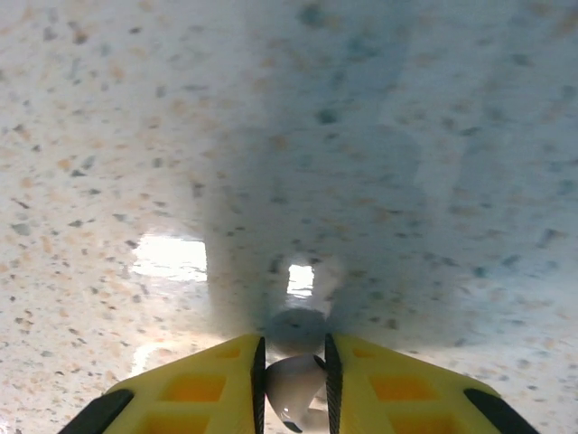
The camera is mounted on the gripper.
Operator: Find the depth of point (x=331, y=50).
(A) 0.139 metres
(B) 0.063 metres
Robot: B
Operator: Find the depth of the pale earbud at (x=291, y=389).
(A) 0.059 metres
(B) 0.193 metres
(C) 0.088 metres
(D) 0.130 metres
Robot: C
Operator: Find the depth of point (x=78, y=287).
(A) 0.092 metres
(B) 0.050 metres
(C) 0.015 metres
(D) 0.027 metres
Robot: A
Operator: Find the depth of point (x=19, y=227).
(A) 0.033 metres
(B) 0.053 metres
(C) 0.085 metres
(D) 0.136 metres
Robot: C
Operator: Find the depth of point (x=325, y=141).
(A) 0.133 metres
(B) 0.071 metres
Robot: B
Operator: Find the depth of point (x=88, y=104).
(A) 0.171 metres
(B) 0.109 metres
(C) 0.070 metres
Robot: C
